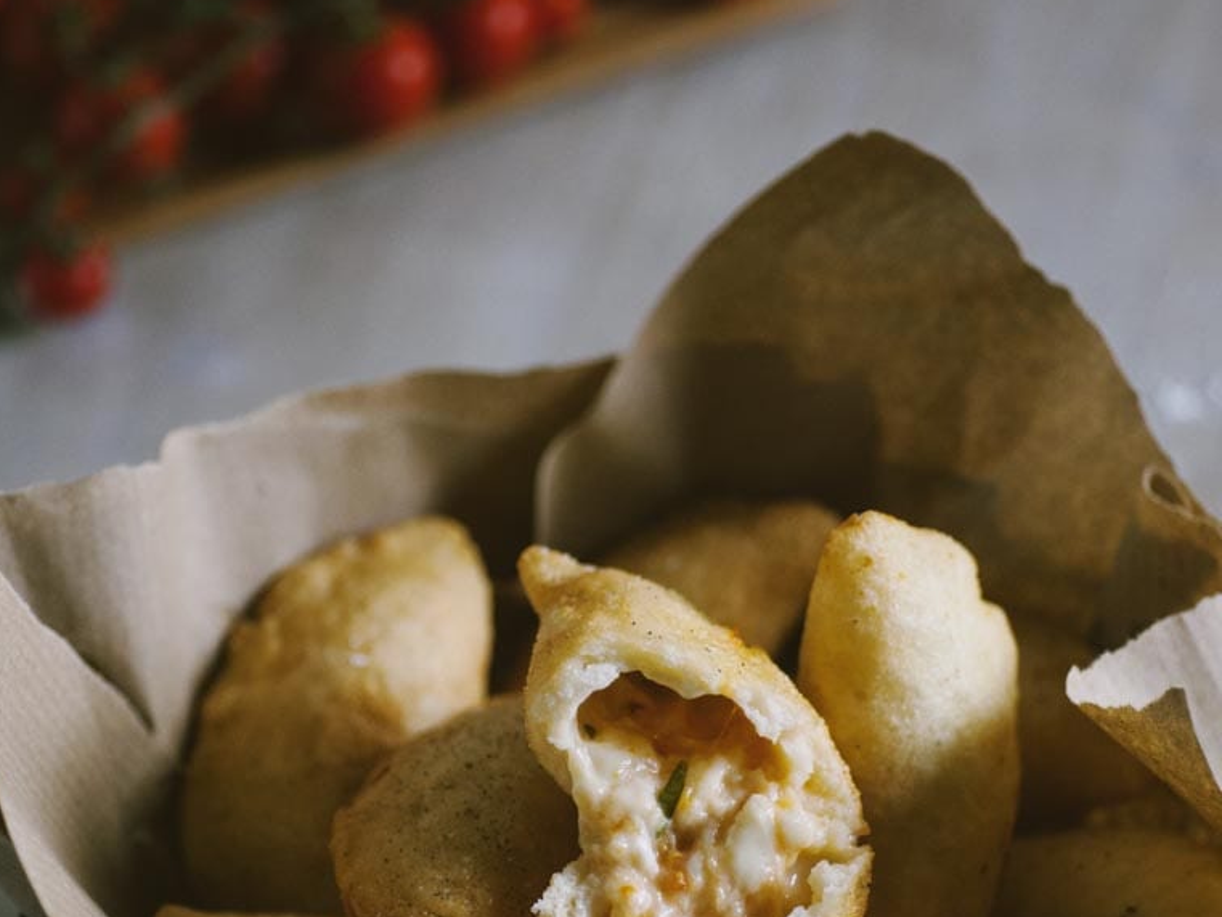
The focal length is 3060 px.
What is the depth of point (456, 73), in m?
0.740
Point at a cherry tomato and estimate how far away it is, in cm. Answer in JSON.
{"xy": [124, 126], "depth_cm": 71.0}
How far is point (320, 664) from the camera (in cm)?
55.3
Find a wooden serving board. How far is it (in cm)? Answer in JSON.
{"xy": [543, 79], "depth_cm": 74.2}
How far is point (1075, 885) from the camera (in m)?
0.528
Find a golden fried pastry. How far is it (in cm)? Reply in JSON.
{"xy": [667, 872], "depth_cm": 49.9}
